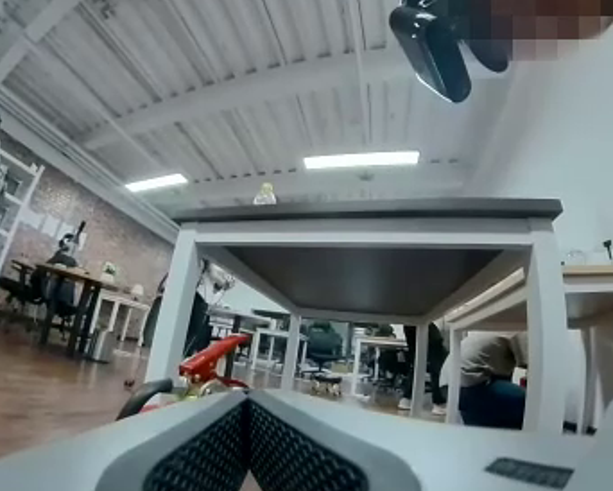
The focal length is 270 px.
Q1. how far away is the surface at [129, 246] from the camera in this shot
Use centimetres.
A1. 477

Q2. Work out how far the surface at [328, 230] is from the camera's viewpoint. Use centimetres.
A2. 52

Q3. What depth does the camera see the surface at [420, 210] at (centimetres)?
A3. 48

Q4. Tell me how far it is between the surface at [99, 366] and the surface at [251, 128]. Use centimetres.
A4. 331

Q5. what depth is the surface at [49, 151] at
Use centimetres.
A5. 291

